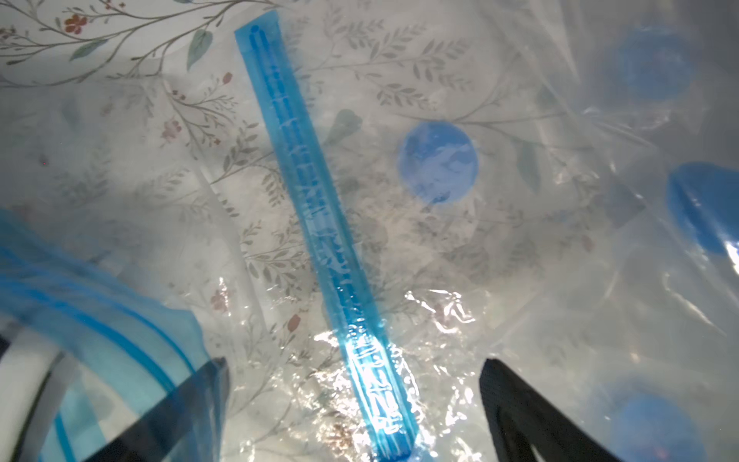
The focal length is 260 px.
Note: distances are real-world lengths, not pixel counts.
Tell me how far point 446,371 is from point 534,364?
0.183 feet

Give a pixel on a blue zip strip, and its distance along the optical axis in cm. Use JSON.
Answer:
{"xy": [316, 216], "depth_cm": 17.4}

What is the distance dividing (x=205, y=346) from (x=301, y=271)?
7.1 centimetres

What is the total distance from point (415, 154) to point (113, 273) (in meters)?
0.211

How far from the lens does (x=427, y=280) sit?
16.9 centimetres

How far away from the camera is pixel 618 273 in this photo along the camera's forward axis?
171mm

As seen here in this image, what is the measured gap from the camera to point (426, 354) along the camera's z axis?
6.37 inches

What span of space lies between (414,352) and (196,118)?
0.684 ft

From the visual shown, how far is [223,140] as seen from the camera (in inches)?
7.10

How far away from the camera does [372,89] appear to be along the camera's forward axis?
189 mm

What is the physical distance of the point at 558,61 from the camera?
0.194m

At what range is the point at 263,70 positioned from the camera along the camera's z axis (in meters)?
0.189

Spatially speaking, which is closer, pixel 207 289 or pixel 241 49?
pixel 207 289

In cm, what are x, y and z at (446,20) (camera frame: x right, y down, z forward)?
(6.8, -14.9, 20.0)

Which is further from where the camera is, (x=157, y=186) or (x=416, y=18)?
(x=416, y=18)

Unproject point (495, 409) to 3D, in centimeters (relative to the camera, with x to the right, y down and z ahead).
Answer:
(4.7, 5.8, 8.9)

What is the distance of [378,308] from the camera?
0.165 meters

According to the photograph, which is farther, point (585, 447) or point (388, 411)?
point (388, 411)
